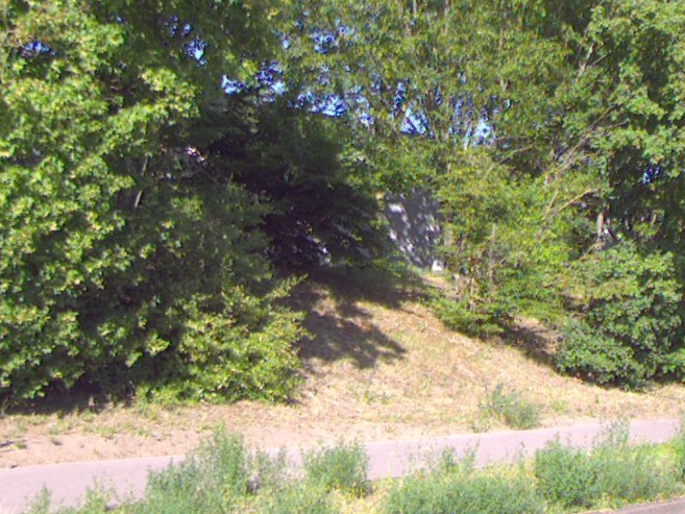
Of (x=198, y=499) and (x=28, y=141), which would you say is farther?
(x=28, y=141)

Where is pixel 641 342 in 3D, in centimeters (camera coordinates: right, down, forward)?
(563, 158, 1985)

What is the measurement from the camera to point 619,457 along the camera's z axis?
32.8ft

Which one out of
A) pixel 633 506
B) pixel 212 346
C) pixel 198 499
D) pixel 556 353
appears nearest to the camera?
pixel 198 499

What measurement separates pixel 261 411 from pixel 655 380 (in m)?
9.75

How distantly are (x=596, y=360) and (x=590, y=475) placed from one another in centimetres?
948

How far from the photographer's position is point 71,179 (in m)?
10.1

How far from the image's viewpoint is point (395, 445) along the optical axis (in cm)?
1172

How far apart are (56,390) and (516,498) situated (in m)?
5.80

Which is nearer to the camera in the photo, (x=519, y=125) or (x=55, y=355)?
(x=55, y=355)

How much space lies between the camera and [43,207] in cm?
1011

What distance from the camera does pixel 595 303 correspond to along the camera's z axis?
1926cm

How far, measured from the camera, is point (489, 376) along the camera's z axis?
16737mm

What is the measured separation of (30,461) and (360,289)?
32.8ft

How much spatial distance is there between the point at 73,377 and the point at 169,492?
16.3ft

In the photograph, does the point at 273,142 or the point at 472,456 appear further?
the point at 273,142

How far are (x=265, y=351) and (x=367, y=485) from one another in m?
4.62

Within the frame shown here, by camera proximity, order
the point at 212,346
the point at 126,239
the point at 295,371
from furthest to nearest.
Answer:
1. the point at 295,371
2. the point at 212,346
3. the point at 126,239

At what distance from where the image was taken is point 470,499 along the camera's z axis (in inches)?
303

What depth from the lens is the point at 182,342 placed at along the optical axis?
12.3m

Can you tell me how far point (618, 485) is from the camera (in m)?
9.13

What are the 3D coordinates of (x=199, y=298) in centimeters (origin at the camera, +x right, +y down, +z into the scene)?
(-176, 50, 1265)

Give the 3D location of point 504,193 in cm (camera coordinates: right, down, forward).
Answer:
(303, -113, 1992)
